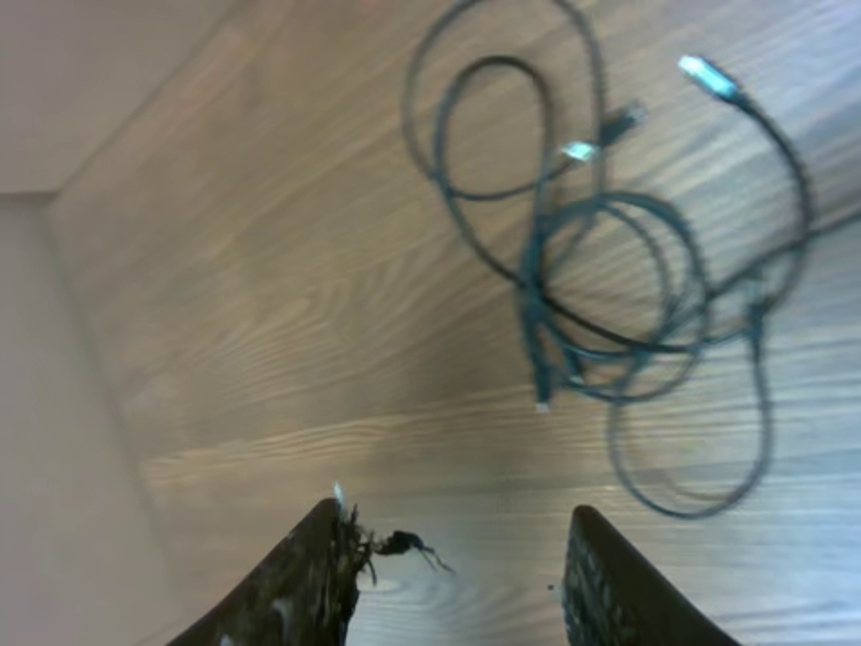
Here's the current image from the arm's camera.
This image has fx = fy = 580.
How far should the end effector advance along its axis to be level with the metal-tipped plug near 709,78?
Still 10.5 inches.

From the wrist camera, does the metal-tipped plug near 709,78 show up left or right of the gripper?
My answer: right.

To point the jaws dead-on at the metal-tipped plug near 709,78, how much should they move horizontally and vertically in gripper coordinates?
It's 5.0 inches to the right and 2.4 inches up.

